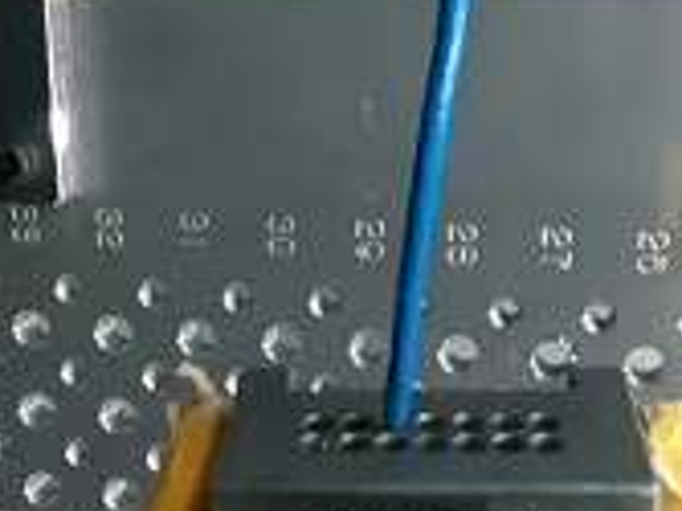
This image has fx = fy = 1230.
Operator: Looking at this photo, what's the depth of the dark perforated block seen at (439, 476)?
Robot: 10.9 cm.
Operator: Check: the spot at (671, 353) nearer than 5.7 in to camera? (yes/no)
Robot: No.
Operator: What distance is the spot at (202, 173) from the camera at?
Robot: 27.0 cm.
